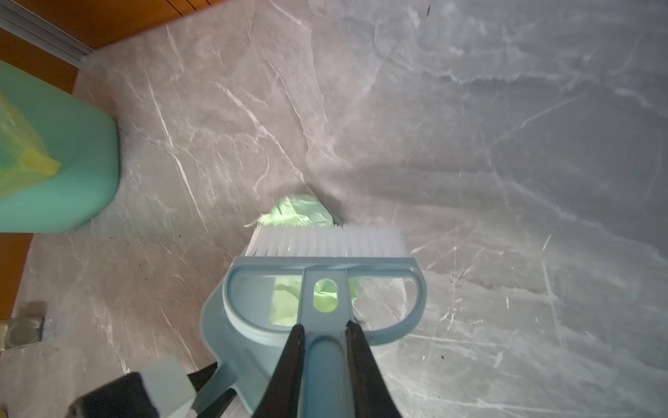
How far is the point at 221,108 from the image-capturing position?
322 mm

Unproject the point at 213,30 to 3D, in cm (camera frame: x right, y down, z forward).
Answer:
(-17.2, -24.5, 36.0)

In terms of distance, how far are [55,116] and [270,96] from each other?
314 millimetres

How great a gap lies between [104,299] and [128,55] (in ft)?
1.37

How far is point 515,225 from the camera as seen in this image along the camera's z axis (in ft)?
0.57

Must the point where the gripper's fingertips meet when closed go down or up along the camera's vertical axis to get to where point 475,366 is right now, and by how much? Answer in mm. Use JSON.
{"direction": "down", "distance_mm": 60}

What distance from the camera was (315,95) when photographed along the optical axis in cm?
26.4

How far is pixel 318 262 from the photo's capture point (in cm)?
12.6

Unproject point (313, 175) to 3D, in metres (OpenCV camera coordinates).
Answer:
(-0.013, -0.026, 0.247)

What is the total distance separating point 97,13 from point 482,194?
2.361ft

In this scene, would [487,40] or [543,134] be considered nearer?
[543,134]

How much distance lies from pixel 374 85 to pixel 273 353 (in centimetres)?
26.9

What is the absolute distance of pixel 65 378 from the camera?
35.9 cm

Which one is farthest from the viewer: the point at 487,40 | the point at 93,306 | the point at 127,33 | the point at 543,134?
the point at 127,33

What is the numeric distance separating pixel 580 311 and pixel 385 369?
0.14m

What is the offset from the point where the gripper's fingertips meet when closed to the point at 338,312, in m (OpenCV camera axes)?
(0.006, -0.008, 0.002)

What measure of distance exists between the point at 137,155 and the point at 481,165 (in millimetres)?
475

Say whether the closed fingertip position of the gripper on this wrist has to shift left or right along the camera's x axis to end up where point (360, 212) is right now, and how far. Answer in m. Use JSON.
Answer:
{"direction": "right", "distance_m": 0.034}

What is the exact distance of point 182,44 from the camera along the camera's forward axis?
1.270ft

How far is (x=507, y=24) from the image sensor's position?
0.20 metres

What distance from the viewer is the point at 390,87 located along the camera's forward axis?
23.0 cm

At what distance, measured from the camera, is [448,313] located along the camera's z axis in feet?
0.59

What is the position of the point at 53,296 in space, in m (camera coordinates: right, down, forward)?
(-0.479, 0.157, 0.413)

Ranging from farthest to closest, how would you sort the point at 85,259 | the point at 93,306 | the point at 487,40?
the point at 85,259, the point at 93,306, the point at 487,40

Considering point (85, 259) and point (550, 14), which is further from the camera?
point (85, 259)

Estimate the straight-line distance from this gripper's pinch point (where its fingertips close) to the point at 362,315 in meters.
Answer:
0.12
